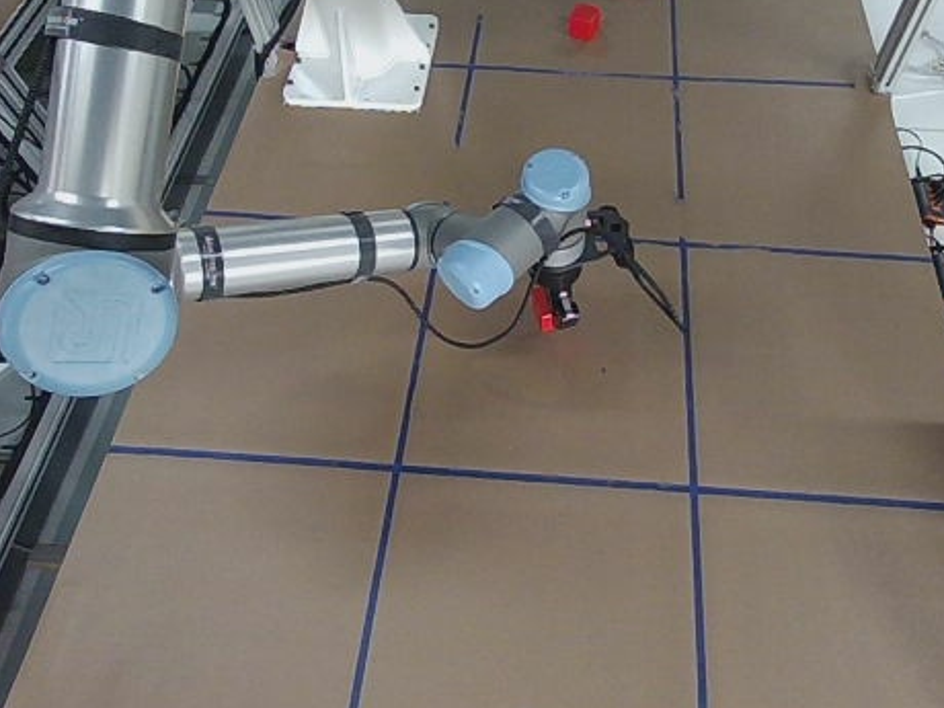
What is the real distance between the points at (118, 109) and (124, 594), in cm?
67.4
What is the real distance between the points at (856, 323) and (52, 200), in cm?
103.9
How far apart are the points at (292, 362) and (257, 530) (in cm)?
24.3
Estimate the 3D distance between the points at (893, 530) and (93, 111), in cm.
100.2
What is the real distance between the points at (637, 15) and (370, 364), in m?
0.923
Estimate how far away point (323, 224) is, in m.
0.825
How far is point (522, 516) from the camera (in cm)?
98.4
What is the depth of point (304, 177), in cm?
132.0
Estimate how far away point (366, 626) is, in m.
0.912
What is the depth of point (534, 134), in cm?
138.1
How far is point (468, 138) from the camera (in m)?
1.375
